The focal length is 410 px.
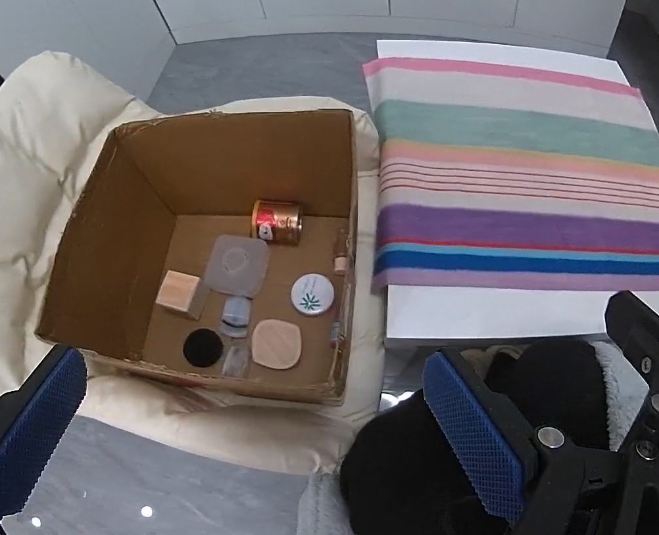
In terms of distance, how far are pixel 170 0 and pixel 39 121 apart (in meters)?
1.16

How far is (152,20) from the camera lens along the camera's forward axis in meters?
1.25

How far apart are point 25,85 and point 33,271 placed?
0.27m

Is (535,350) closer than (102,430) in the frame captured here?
Yes

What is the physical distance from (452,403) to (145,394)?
40.8 centimetres

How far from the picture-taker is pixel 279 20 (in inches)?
51.70

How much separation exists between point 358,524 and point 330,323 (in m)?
0.26

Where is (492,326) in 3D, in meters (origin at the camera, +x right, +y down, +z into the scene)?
(0.206, 0.076, 0.474)

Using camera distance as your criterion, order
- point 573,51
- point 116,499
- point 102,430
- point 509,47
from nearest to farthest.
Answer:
1. point 509,47
2. point 116,499
3. point 102,430
4. point 573,51

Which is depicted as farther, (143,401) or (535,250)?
(535,250)

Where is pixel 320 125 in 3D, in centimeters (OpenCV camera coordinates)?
(-0.6, -15.1, 41.4)

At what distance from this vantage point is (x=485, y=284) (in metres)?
0.49

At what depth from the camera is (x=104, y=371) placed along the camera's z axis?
0.44 meters

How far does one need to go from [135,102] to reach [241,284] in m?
0.34

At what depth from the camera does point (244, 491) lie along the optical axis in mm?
835

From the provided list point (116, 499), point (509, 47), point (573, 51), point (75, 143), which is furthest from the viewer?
point (573, 51)

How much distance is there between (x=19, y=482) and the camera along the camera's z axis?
58mm

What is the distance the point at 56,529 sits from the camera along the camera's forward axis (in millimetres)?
781

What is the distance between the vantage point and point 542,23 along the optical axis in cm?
112.9

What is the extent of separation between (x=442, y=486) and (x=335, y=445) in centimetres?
12.3

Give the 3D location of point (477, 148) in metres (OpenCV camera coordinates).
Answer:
(0.230, -0.172, 0.568)

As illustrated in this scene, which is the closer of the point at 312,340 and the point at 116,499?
the point at 312,340

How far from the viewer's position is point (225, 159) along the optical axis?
0.47m
